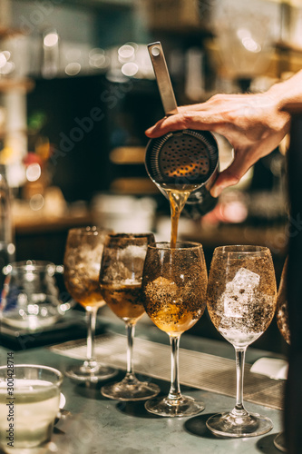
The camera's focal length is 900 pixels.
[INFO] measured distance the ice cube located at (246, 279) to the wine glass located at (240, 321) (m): 0.044
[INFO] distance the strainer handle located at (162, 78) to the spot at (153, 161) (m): 0.114
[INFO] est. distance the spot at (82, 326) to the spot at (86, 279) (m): 0.190
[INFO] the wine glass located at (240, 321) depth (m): 0.924
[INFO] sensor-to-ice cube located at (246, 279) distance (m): 0.919
